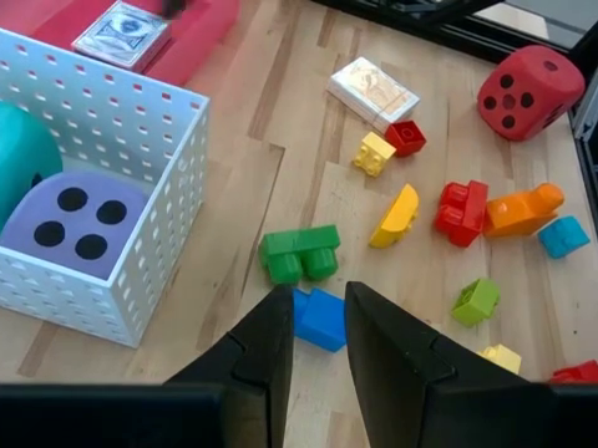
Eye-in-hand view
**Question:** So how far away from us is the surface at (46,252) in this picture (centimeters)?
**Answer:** Its depth is about 22 centimeters.

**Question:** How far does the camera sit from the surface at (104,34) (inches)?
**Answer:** 16 inches.

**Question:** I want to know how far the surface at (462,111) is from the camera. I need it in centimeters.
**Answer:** Estimated at 52 centimeters.

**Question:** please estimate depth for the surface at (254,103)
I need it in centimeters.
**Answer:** It's roughly 44 centimeters from the lens.

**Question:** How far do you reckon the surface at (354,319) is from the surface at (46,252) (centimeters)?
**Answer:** That's roughly 20 centimeters.

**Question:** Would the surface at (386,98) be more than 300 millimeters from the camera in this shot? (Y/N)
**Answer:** Y

